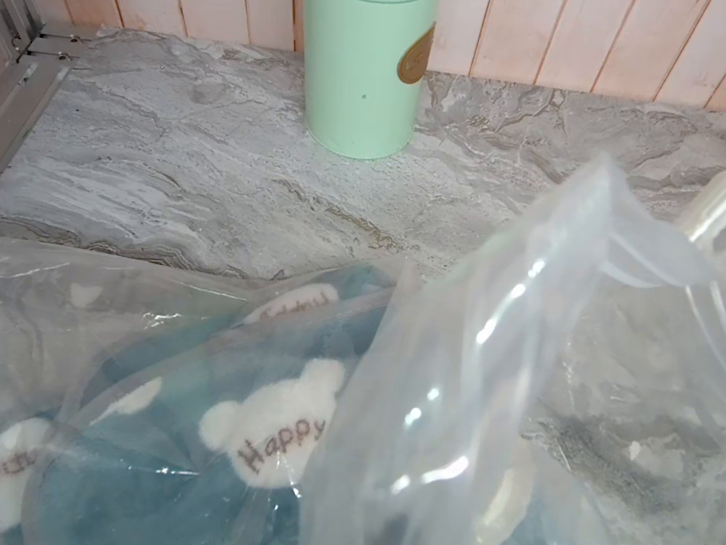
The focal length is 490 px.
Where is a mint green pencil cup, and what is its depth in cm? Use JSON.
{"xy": [369, 4], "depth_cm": 32.5}
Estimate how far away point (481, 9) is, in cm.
48.5
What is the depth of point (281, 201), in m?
0.39
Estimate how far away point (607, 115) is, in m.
0.50
